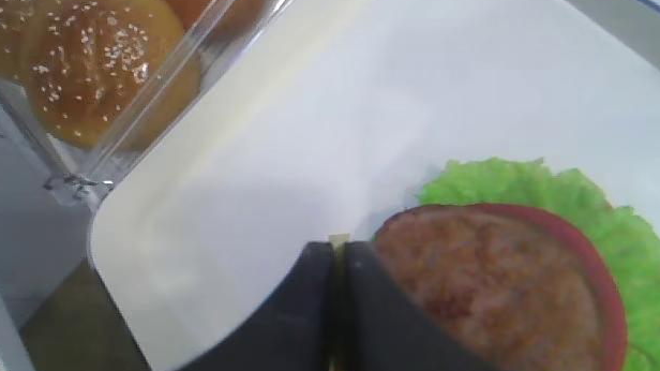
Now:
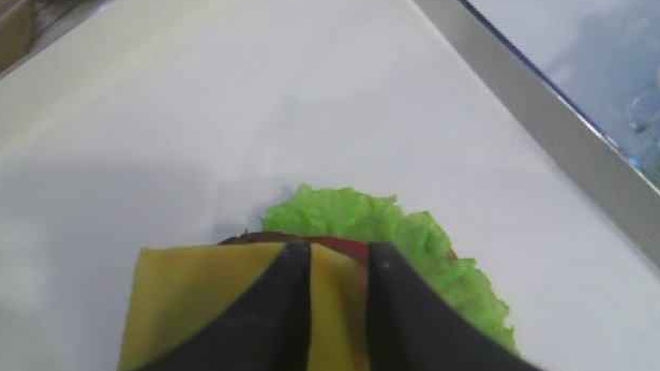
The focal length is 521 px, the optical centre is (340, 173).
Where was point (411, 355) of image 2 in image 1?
on the gripper
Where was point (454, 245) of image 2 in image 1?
[607, 196]
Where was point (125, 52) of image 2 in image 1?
[276, 73]
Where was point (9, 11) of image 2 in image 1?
[186, 57]
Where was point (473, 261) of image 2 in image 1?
[630, 208]
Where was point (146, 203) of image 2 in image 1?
[313, 198]
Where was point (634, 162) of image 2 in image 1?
out of view
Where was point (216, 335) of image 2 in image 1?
on the gripper
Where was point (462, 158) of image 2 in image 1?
[602, 113]
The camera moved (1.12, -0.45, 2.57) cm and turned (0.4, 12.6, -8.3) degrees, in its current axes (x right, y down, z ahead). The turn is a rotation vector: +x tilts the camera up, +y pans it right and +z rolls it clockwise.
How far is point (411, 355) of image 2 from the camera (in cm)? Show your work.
Match in image 1: it moves with the camera, so can't triangulate
Depth ≈ 7.0 cm
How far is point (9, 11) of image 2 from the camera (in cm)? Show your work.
Match in image 1: (186, 57)
Lens distortion: small
Corrected for the turn = (186, 57) rotated by (-0.4, -12.6, 8.3) degrees = (72, 19)
Parallax in x = 72 - 9 = 63 px
Pixels from centre = 72 - 340 = -268 px
Depth = (focal length × move right - pixels from centre × move ahead) / parallax = (521 × 1.12 - (-268) × 2.57) / 63 = (583.52 - (-688.76)) / 63 = 1272.28 / 63 = 20.2 cm
